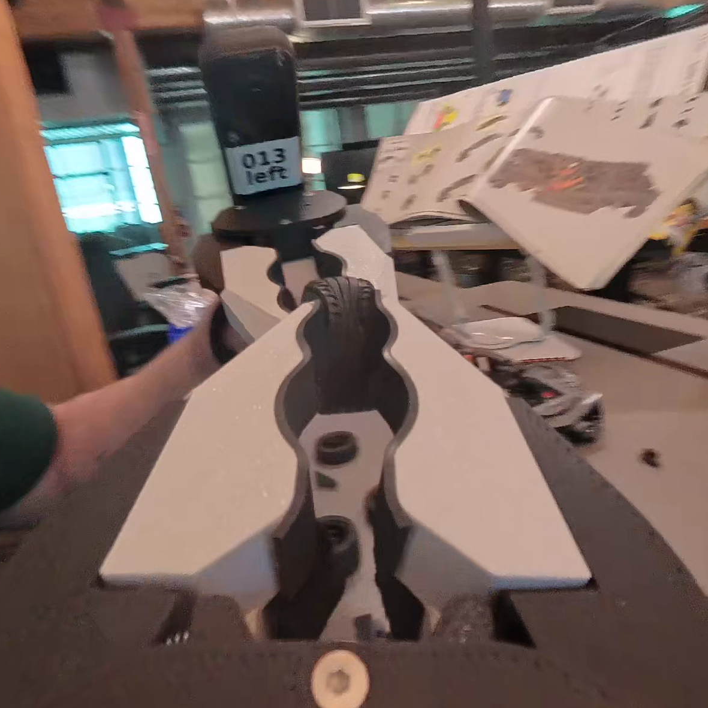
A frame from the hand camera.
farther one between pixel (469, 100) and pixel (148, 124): pixel (148, 124)
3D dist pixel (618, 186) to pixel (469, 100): 35.1 centimeters
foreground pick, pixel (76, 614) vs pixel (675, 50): pixel (76, 614)
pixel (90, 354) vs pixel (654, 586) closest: pixel (654, 586)
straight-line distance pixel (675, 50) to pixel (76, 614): 78.2 centimeters
